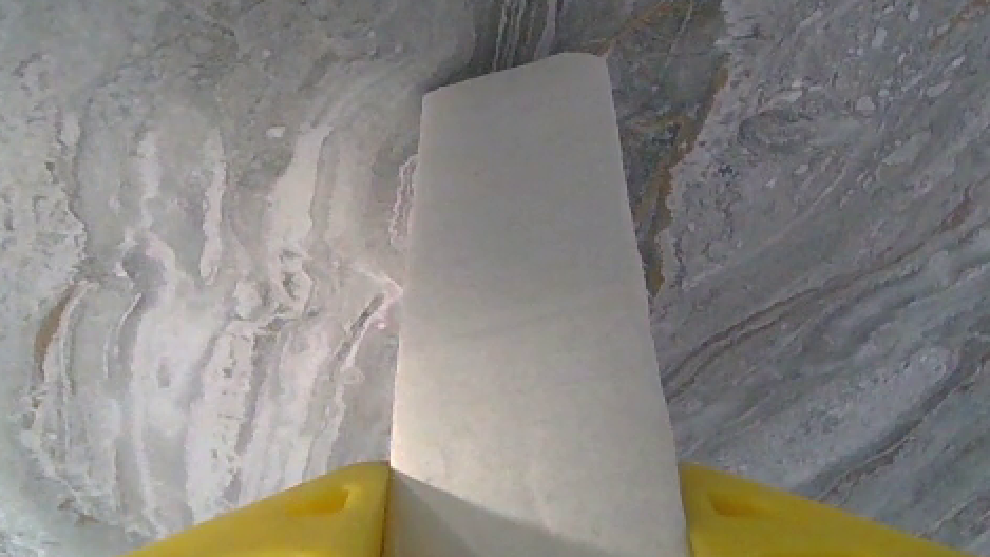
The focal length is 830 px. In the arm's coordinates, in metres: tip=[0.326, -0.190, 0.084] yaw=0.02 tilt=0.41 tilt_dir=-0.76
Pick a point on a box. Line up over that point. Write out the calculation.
Box: pixel (526, 302)
Spot straight below the gripper: (405, 138)
Error right in the picture: about 0.005 m
Error up in the picture: about 0.017 m, ignoring height (the point only appears below the landing spot because of the viewpoint)
Picture right, in the arm's axes = (cos(yaw), sin(yaw)) = (cos(0.02), sin(0.02)) = (1.000, 0.020)
Picture up, in the arm's axes = (-sin(yaw), cos(yaw)) = (-0.020, 1.000)
Move = error right * picture right + error up * picture up = 0.005 * (1.000, 0.020) + 0.017 * (-0.020, 1.000) = (0.005, 0.017) m
Goal = tip + move = (0.326, -0.190) + (0.005, 0.017) = (0.331, -0.173) m
Distance to move = sqrt(0.005^2 + 0.017^2) = 0.018 m
Already lined up (within 0.02 m)? 0.018 < 0.02, so yes
